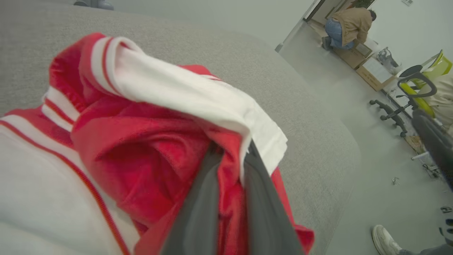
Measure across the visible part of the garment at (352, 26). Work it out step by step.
Physical size ≈ 40.9 cm
Edges: (342, 29), (372, 21)
Size in the image = √((372 - 342)² + (29 - 21)²) = 31 px
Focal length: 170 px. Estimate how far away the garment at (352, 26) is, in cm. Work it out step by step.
Depth = focal length × physical size / size in the image = 170 × 40.9 / 31 = 224.3 cm
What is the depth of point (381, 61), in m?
2.723
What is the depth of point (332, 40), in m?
2.645
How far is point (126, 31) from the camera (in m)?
0.215
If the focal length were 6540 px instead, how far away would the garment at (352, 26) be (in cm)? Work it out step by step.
Depth = focal length × physical size / size in the image = 6540 × 40.9 / 31 = 8628.6 cm
